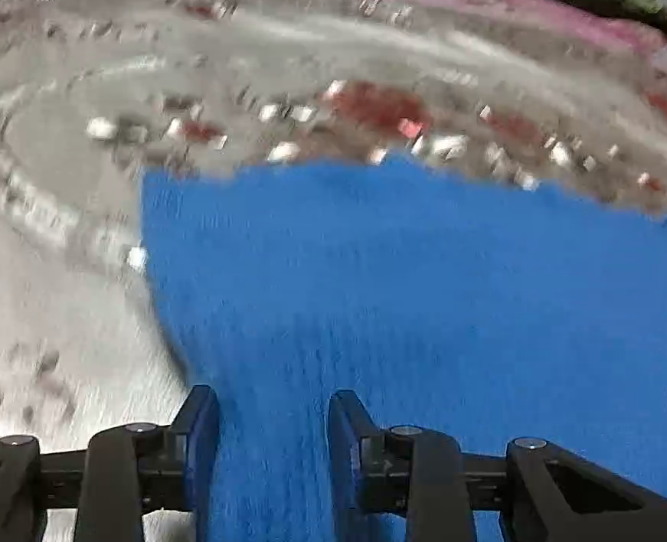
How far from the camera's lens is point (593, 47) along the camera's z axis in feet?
2.998

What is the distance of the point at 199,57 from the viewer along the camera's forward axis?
0.483m

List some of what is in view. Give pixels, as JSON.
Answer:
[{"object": "bright blue knitted garment", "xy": [462, 289]}]

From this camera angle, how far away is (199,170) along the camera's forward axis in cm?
32.6

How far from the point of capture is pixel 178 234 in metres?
0.236

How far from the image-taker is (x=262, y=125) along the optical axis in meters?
0.396

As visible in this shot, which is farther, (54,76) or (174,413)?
(54,76)

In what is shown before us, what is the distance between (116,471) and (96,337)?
0.132m

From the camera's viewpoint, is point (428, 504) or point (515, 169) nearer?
point (428, 504)

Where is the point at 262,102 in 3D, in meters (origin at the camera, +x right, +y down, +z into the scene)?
(-0.054, -0.130, 0.427)

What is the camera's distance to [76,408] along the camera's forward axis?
0.568 ft

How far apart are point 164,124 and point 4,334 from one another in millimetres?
211

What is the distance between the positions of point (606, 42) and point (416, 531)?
3.855 ft

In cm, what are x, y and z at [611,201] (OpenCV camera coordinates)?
(22.6, -5.5, 42.1)

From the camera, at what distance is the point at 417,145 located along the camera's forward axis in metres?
0.418

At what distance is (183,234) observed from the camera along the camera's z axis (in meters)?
0.236

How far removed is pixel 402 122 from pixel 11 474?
1.359ft

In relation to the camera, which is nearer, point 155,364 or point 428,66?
point 155,364
